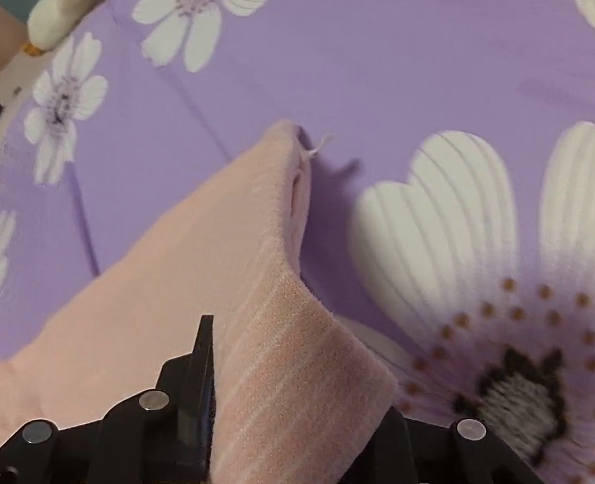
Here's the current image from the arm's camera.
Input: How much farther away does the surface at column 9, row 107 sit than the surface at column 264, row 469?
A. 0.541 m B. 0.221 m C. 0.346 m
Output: A
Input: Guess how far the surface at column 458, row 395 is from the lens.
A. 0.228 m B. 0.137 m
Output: B
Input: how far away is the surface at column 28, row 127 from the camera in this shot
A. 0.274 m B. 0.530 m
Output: B
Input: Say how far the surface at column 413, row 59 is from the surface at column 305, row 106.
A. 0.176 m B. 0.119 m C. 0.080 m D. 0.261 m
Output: C
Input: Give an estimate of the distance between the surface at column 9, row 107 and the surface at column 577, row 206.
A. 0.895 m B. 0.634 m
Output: A
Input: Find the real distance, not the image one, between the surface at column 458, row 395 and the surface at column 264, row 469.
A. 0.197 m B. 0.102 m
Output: B
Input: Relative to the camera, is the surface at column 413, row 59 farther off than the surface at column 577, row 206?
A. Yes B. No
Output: A
